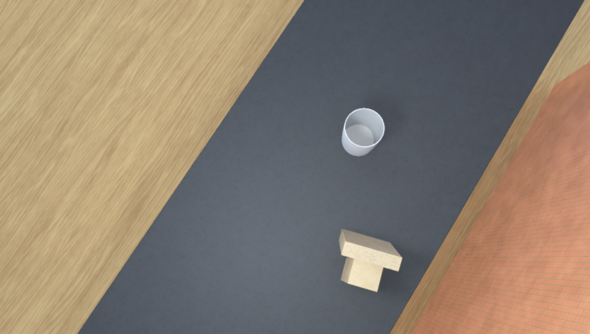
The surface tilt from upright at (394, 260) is 79 deg.
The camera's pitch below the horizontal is 80 deg.
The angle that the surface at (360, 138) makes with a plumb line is 90 deg.
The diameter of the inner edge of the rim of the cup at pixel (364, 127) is 7.5 centimeters.
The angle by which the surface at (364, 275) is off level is 0 deg.
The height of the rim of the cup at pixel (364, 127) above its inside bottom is 10.6 centimeters.
